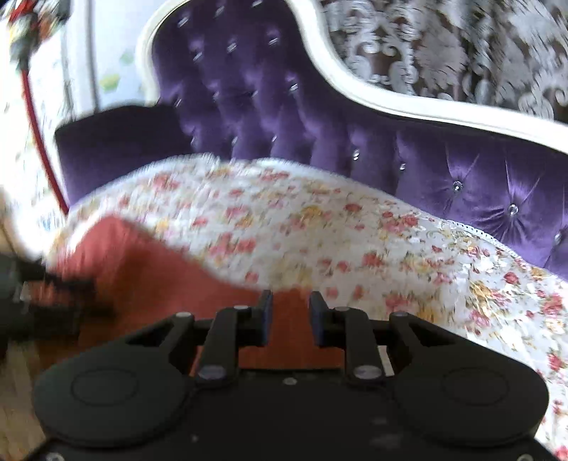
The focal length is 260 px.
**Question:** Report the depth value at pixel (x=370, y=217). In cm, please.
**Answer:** It's about 32.6 cm away.

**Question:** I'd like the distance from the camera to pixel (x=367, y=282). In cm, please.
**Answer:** Around 23.3 cm.

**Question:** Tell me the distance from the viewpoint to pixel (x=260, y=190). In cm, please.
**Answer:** I'd estimate 41.0 cm.

